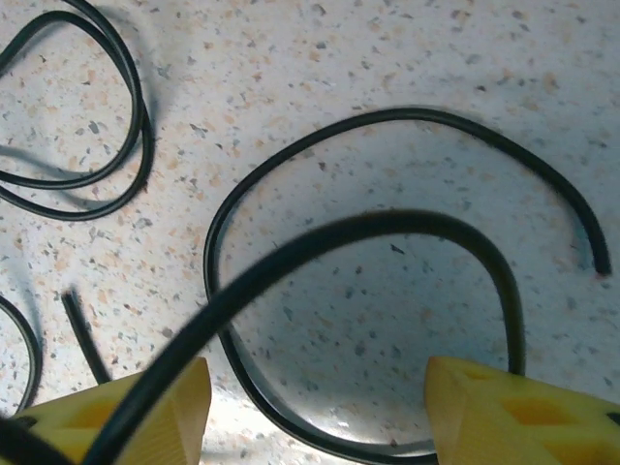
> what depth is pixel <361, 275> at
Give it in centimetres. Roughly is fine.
11
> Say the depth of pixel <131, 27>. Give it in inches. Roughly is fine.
5
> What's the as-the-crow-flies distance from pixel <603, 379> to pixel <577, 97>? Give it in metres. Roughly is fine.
0.07
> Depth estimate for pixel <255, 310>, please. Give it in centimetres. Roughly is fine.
12
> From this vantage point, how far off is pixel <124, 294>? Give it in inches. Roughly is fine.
5
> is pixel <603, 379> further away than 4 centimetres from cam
yes
